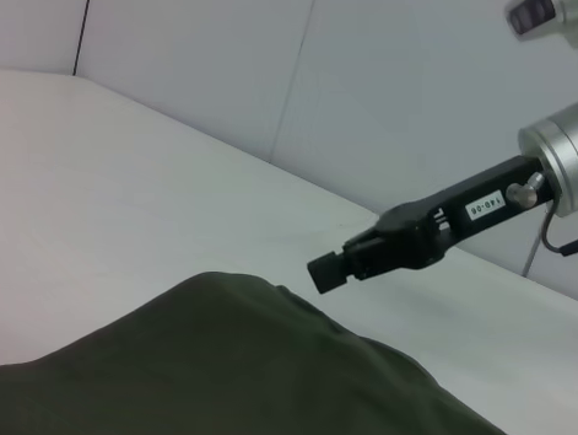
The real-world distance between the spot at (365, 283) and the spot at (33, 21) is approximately 702 millimeters.
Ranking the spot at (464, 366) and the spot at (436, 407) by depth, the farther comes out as the spot at (464, 366).
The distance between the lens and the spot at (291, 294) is 590 millimeters.
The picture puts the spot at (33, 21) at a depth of 1119 millimeters.
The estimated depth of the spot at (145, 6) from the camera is 1136 millimeters.
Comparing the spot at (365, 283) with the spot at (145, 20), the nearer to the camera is the spot at (365, 283).
